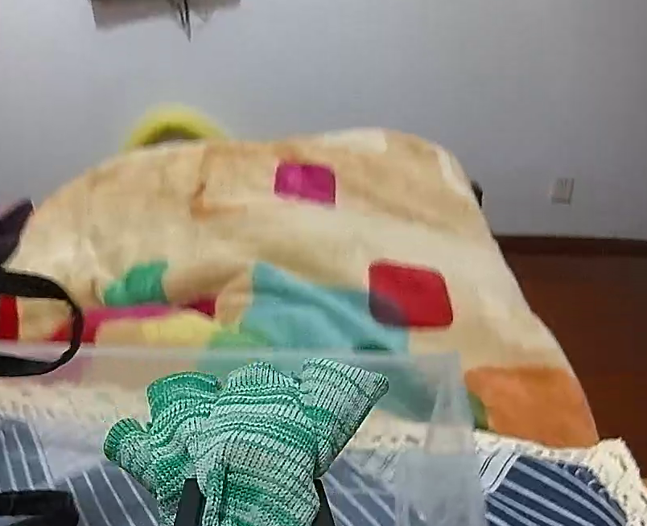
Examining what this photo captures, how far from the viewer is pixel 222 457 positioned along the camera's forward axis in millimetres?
105

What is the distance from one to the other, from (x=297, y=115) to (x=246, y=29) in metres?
0.298

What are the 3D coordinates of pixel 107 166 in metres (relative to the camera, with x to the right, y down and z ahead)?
(-0.342, -0.172, 0.753)

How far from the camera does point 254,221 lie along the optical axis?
0.588m

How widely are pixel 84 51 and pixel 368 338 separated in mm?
1302

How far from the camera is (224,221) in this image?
0.600m

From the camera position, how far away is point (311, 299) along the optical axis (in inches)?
17.87

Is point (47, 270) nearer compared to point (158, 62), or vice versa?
point (47, 270)

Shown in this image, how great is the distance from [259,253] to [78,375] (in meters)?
0.260

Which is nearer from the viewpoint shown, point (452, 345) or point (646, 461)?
point (452, 345)

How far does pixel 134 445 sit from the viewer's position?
130 millimetres

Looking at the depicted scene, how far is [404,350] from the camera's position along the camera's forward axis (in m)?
0.436

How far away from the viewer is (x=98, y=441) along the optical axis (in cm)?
24.3

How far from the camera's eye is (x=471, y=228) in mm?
664

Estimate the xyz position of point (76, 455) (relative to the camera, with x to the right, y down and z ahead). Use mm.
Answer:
(-135, 102, 233)

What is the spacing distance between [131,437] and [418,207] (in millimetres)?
590

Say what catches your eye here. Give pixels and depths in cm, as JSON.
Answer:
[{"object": "green knitted cloth", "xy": [252, 430], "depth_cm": 11.5}]

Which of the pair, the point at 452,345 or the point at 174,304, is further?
the point at 174,304
